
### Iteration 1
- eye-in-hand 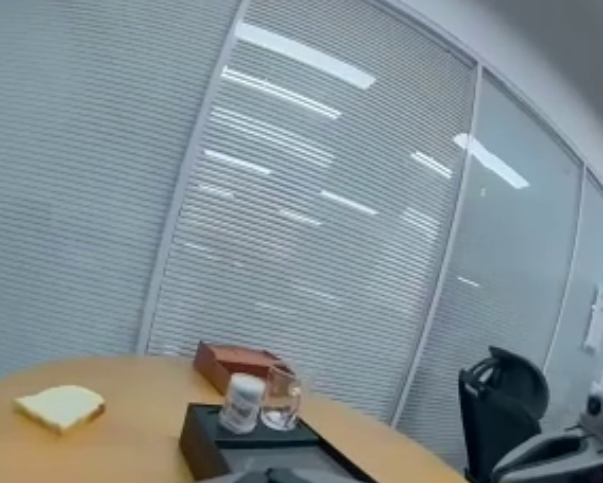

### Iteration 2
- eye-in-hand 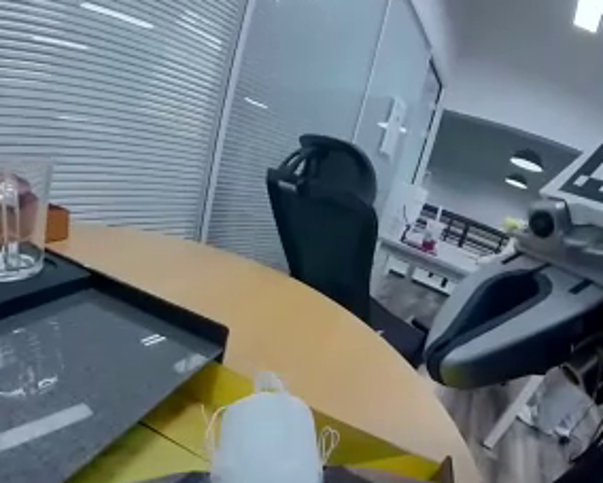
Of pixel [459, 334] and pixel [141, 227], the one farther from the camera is pixel [141, 227].
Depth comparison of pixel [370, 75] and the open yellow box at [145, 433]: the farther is pixel [370, 75].
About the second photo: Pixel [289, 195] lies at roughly 91 centimetres from the camera.
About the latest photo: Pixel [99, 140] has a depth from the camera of 79 centimetres.
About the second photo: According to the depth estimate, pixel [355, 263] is 79 centimetres from the camera.
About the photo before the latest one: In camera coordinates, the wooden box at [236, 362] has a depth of 82 centimetres.
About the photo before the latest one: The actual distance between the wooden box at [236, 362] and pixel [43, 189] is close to 85 centimetres.
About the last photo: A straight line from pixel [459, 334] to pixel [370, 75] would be 212 centimetres long.
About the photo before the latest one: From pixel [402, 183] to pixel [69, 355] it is 141 centimetres.
